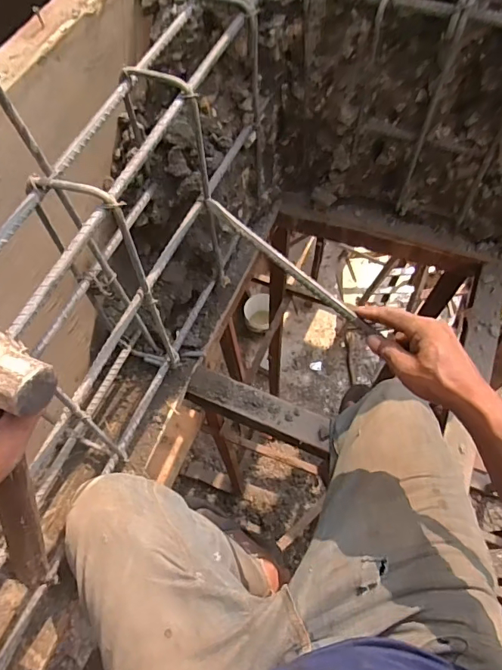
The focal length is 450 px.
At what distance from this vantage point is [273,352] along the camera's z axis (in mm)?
2651

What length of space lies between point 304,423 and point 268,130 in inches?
18.52

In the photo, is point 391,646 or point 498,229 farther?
point 498,229

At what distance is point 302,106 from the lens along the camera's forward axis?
71.9 cm

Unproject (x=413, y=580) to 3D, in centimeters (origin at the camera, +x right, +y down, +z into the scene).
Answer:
(17.5, 26.5, 48.9)

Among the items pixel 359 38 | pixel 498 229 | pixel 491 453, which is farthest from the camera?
pixel 498 229

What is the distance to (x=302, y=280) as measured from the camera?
20.97 inches

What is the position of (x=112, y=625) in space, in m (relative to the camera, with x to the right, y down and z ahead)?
(-0.147, 0.306, 0.479)

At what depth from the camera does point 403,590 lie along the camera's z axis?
485mm

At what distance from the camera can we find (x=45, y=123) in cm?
50.0

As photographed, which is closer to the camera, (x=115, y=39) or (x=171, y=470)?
(x=115, y=39)

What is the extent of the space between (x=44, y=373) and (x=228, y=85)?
51.4 cm

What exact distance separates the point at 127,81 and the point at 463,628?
66.9 cm

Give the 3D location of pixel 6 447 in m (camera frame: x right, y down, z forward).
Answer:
(-0.169, 0.077, 0.312)

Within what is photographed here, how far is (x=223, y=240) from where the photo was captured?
2.484 ft

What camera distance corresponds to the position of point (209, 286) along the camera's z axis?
0.744 m

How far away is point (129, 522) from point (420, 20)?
2.428 feet

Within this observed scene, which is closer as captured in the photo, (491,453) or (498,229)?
(491,453)

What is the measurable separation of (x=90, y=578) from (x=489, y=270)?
78.0cm

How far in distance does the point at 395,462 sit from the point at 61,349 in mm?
487

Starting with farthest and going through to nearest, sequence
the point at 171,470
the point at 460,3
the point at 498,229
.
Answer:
the point at 171,470 > the point at 498,229 > the point at 460,3

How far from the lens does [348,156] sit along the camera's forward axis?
2.524ft

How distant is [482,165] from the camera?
69.8 cm
